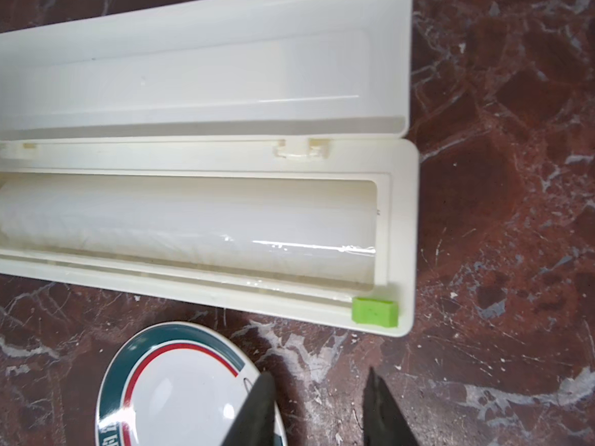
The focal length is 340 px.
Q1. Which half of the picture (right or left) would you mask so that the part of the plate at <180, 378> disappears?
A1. left

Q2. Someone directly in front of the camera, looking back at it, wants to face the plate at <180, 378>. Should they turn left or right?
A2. right

